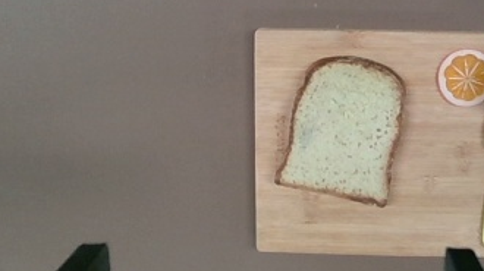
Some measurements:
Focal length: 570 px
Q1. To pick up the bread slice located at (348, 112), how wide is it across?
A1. 4.4 inches

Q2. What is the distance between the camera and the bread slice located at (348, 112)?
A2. 22.8 inches

